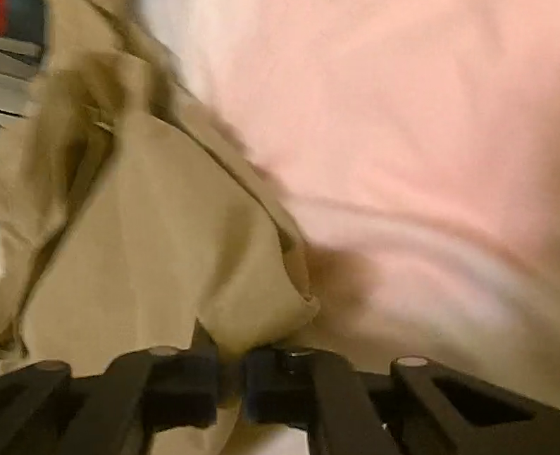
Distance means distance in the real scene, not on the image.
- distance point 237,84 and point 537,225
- Around 14.5cm.
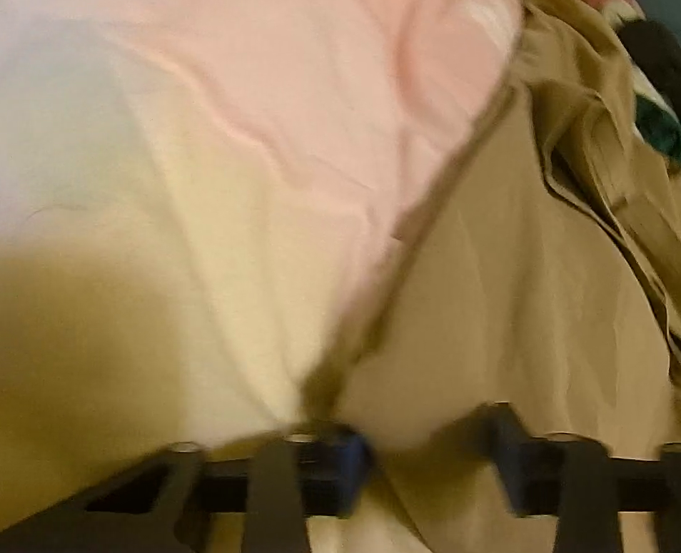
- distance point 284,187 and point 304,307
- Around 3.8cm.
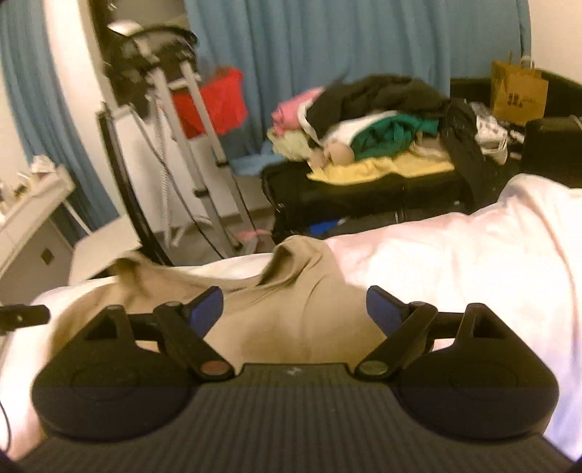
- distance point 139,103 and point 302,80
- Around 81.2cm.
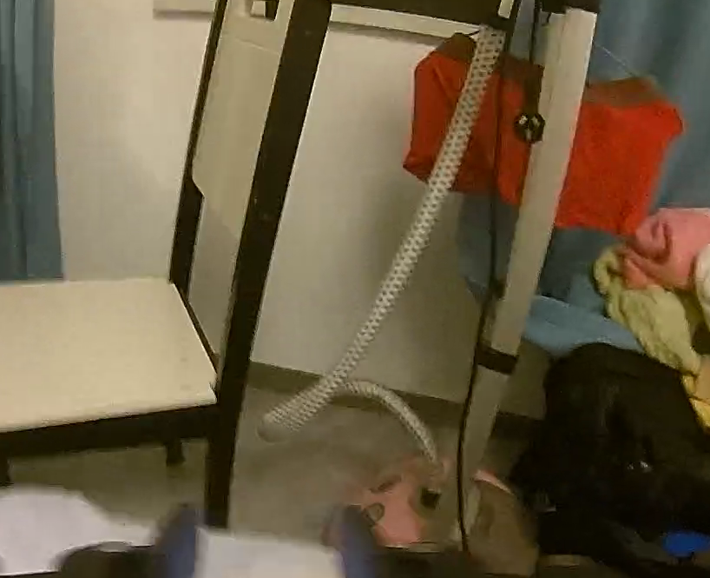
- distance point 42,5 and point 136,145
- Around 37.3cm.
